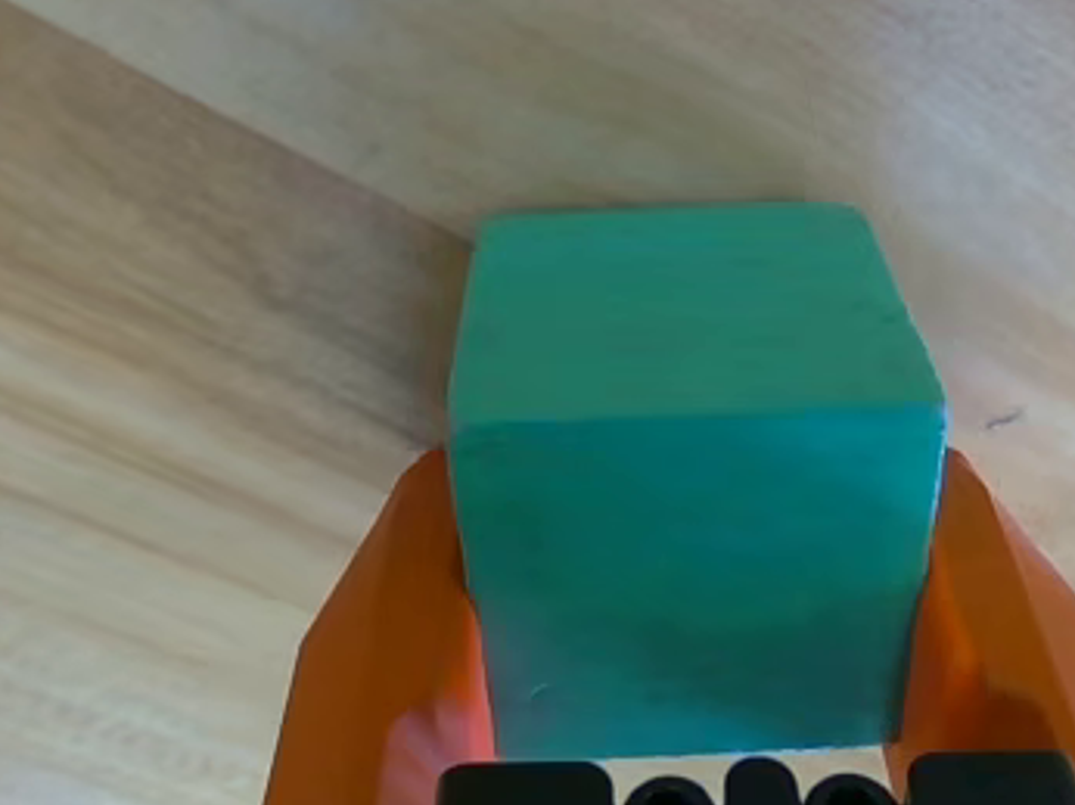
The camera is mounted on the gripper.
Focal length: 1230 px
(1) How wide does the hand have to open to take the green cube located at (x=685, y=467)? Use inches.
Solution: 1.6 in
